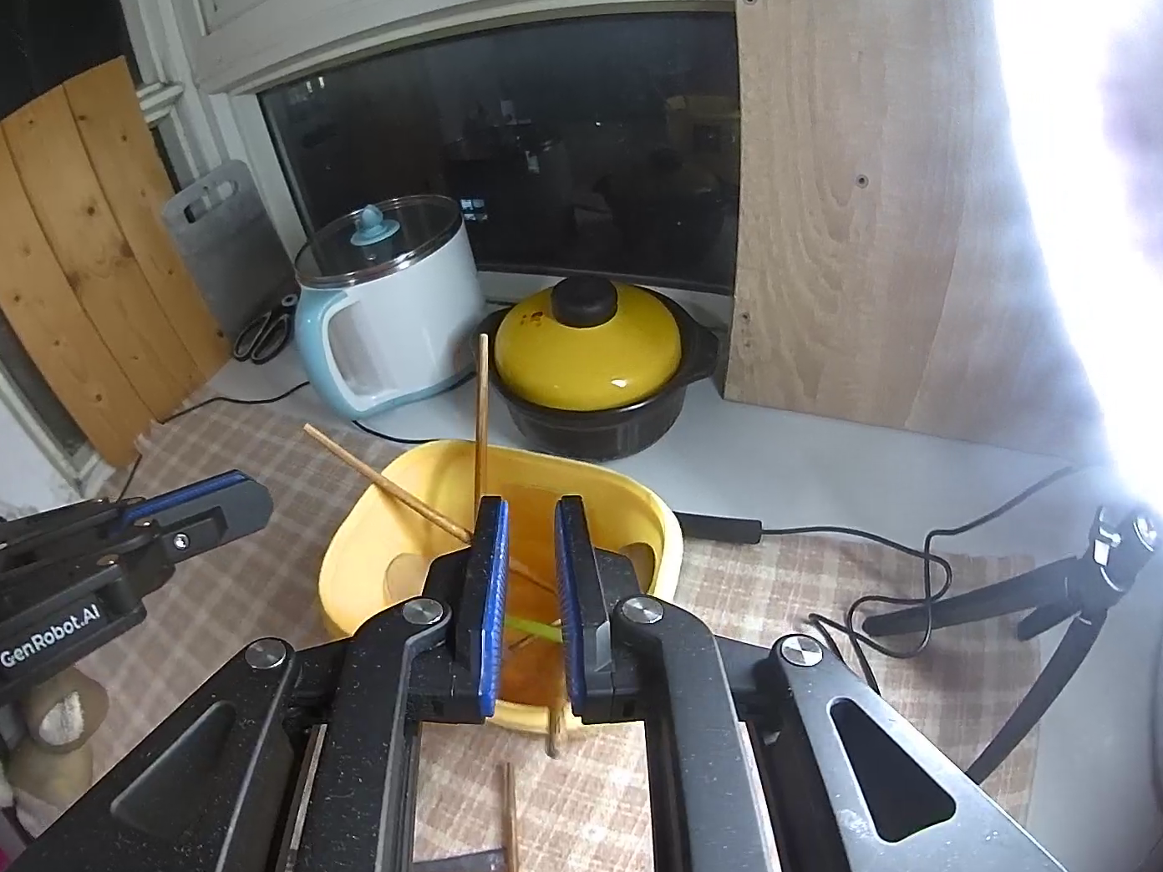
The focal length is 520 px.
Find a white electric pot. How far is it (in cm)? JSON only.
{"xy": [390, 308], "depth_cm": 41.7}
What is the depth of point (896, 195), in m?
0.272
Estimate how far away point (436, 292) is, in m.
0.434
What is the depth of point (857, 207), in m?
0.291
